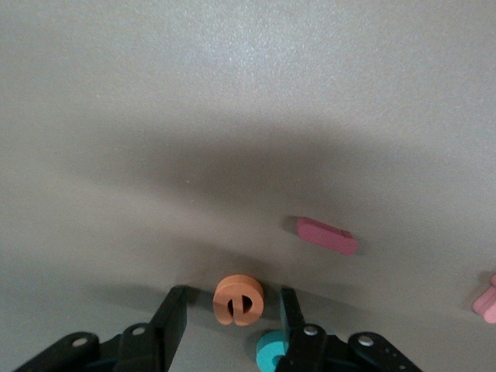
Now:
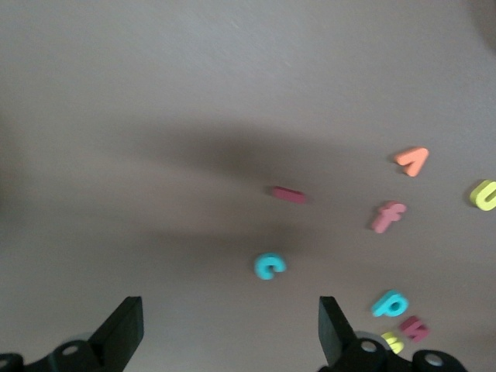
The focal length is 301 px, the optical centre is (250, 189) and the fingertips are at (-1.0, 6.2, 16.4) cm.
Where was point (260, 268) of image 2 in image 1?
[265, 357]
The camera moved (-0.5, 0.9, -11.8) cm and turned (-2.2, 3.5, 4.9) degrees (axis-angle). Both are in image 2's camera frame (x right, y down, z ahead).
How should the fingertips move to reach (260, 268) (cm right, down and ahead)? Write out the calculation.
Same point in image 1: (265, 357)
Lens distortion: small
Corrected for the turn = (265, 357) rotated by (2.2, -3.5, -4.9) degrees = (260, 341)
Shift in y = 341 − 268 = 73 px
Pixels from centre = 341 − 189 = 152 px
Depth = (focal length × move down − pixels from centre × move ahead) / shift = (301 × 0.9 − 152 × (-11.8)) / 73 = (270.9 − (-1793.6)) / 73 = 2064.5 / 73 = 28.3 cm
Right of the camera = (x − centre x) × depth / focal length = (260 − 250) × 28.3 / 301 = 0.9 cm
Down from the camera = (y − centre y) × depth / focal length = (268 − 189) × 28.3 / 301 = 7.4 cm
Offset = (right, down, depth) − fingertips = (0.9, 7.4, 28.3) − (-1.0, 6.2, 16.4) = (1.9, 1.2, 11.9) cm
Is that point where the fingertips would close? no
